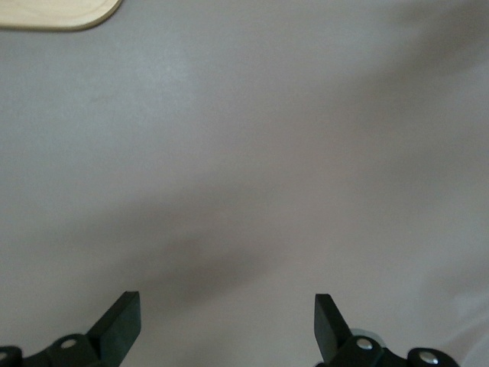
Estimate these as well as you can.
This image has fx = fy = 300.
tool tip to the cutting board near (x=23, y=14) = 0.319 m.
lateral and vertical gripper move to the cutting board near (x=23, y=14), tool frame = Left 0.199 m, up 0.212 m.
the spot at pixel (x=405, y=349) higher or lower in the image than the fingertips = Lower.
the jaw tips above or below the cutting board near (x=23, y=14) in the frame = Below.
